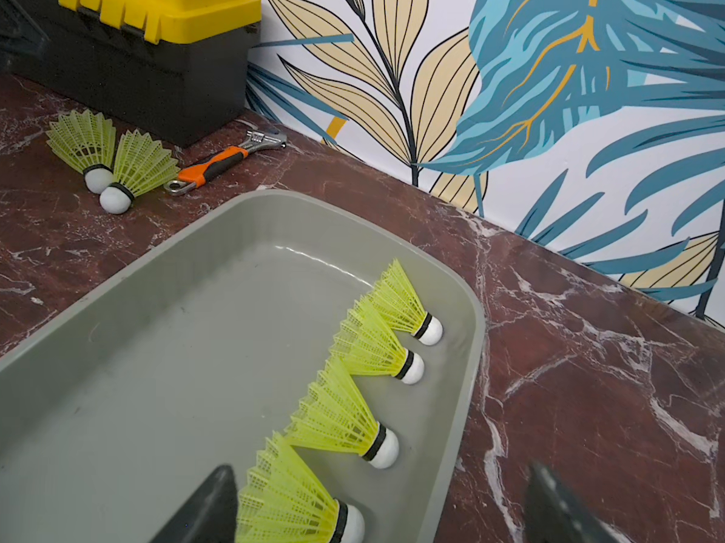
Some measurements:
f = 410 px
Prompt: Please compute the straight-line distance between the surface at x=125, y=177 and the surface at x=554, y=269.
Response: roughly 52 cm

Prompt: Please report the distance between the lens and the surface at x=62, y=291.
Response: roughly 36 cm

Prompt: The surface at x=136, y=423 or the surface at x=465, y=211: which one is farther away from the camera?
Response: the surface at x=465, y=211

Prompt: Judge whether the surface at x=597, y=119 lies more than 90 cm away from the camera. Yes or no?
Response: no

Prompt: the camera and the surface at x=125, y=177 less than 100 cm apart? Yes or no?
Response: yes

